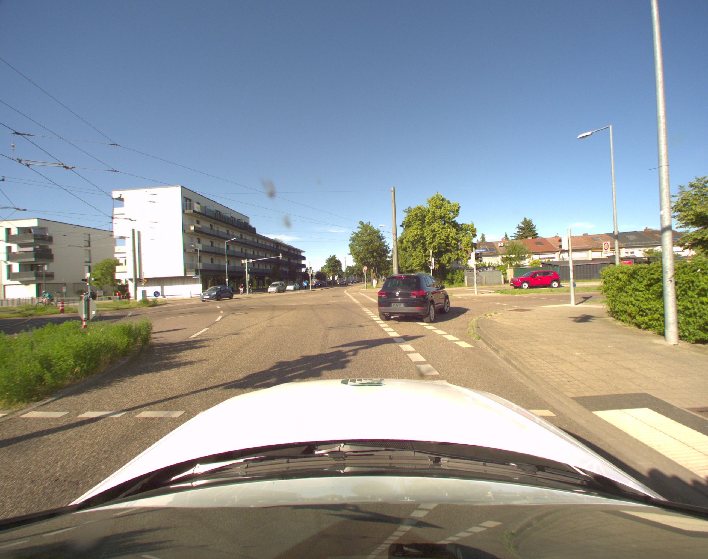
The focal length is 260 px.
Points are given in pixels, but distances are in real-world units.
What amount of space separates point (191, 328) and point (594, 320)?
11.9 meters

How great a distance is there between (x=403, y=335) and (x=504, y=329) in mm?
2516

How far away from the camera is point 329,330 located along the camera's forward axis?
307 inches

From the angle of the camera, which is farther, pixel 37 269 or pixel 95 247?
pixel 95 247

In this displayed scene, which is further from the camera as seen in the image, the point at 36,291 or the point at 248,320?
the point at 36,291

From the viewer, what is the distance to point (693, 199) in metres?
13.4

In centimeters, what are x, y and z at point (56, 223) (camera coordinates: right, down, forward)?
(-5045, -895, 4418)

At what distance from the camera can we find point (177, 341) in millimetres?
6714

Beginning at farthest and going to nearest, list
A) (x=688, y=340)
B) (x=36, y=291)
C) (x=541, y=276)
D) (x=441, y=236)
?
(x=36, y=291) → (x=441, y=236) → (x=541, y=276) → (x=688, y=340)

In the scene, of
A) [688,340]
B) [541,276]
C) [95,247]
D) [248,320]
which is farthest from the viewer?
[95,247]

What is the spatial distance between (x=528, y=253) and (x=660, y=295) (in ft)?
138

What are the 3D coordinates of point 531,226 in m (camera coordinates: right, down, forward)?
(45.31, -13.22, 69.38)

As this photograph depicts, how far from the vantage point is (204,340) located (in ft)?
22.5

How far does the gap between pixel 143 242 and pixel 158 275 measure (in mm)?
5456

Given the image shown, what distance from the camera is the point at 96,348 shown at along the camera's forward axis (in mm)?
4201

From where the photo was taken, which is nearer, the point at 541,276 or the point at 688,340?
the point at 688,340

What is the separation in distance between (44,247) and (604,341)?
68185 millimetres

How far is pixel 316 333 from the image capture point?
7.33m

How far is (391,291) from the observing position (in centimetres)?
840

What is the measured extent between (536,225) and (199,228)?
7786 cm

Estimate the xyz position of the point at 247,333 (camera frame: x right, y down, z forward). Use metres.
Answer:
(-3.20, 1.58, 7.62)

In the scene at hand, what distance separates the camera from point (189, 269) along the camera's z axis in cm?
3877

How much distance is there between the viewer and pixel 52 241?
4309 centimetres
